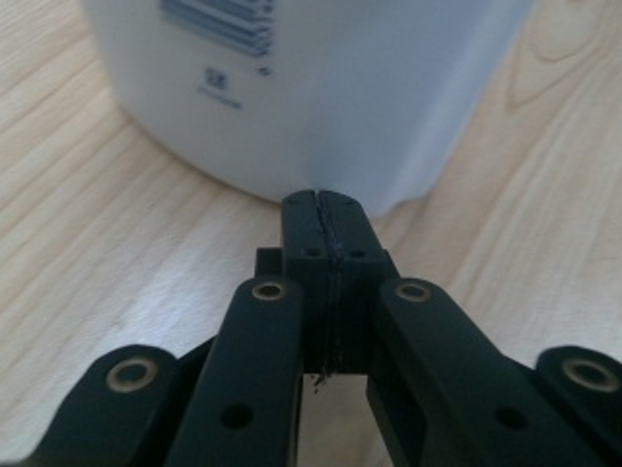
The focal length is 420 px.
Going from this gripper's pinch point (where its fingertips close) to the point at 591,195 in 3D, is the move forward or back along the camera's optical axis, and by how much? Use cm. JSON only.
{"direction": "forward", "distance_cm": 2.4}

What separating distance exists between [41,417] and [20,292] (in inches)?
1.21

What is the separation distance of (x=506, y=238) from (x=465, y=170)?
2.4 cm

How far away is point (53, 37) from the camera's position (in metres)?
0.135

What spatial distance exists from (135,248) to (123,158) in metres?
0.029

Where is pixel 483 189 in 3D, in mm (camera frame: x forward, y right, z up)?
(131, 52, 13)

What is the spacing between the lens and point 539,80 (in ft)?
0.504

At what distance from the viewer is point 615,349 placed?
0.115 m

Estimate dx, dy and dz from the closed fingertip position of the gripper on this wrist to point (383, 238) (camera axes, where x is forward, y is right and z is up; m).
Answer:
(0.008, 0.016, 0.001)

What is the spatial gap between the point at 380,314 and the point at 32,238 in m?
0.092

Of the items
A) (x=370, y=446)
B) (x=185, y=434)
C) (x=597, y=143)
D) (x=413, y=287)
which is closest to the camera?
(x=185, y=434)

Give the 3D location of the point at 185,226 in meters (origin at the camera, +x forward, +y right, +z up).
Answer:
(0.114, -0.034, 0.002)

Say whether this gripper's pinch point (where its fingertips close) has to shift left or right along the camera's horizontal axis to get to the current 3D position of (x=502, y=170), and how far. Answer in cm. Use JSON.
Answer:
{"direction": "right", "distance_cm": 5.6}

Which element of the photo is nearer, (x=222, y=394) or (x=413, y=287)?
(x=222, y=394)

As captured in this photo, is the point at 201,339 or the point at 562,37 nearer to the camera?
the point at 201,339

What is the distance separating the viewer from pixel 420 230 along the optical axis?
123 millimetres

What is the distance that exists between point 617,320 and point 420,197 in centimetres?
6.2

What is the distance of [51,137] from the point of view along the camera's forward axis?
120 mm

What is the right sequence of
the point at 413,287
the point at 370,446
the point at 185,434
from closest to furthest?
the point at 185,434
the point at 413,287
the point at 370,446

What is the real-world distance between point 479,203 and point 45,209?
0.406 feet

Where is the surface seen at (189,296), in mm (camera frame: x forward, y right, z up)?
(106, -31, -16)

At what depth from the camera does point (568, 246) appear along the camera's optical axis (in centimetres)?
12.7

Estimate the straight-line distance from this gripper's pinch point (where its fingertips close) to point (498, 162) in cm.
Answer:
6.5

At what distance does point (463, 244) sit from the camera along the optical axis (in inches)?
4.83

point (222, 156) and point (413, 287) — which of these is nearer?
point (413, 287)

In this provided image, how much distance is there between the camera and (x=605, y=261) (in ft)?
0.414

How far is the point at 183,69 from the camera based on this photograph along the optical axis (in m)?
0.095
